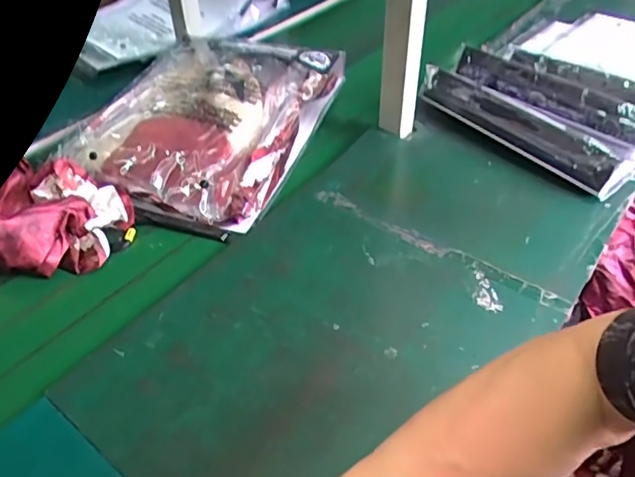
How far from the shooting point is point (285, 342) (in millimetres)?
516

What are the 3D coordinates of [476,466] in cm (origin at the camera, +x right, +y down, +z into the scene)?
(9.5, 13.6, 31.5)

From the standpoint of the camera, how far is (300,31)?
1.19 m

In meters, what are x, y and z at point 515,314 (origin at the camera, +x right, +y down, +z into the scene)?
(0.202, 0.077, 0.537)

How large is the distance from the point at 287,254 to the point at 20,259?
0.29 meters

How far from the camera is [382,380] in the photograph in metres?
0.48

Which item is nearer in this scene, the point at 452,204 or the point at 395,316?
the point at 395,316

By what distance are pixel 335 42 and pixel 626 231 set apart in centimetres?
64.5

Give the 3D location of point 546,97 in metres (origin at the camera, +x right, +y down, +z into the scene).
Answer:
(0.326, -0.200, 0.748)

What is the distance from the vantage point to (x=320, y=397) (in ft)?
1.55

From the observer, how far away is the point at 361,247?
1.997ft

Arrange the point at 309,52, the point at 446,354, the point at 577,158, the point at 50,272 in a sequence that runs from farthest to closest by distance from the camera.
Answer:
the point at 309,52 > the point at 577,158 > the point at 50,272 > the point at 446,354

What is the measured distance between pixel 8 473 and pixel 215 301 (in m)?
0.23

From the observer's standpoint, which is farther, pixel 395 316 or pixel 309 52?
pixel 309 52

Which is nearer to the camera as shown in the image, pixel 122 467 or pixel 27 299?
pixel 122 467

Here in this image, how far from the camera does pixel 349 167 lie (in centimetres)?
71.2

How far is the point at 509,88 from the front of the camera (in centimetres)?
79.5

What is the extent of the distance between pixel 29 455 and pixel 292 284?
0.28 metres

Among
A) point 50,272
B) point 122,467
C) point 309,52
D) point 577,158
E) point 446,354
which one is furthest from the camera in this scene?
point 309,52

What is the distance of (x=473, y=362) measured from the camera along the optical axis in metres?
0.49

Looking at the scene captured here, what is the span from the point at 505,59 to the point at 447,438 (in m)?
0.66

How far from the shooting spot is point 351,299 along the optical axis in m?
0.56

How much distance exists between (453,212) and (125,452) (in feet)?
1.49
